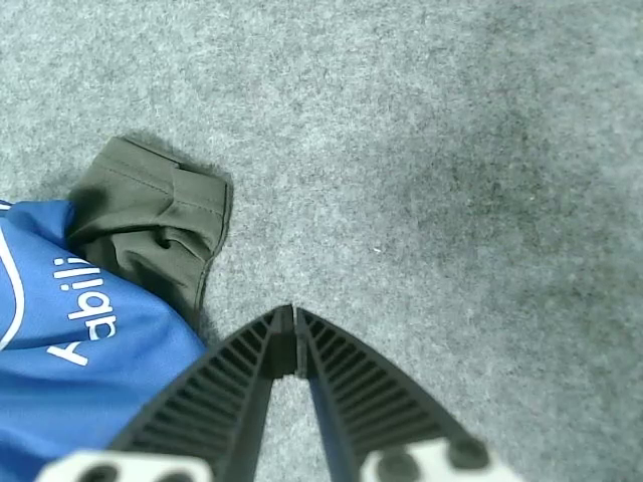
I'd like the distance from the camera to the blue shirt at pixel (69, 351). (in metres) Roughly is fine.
0.20 m.
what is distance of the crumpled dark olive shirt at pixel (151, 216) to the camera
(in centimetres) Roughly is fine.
22 cm.
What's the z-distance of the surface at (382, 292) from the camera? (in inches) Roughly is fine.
9 in.
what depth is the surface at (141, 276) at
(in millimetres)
222 mm.
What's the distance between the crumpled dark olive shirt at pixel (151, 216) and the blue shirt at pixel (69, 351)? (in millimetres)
71 mm.
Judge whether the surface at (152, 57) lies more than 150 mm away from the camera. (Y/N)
Y.
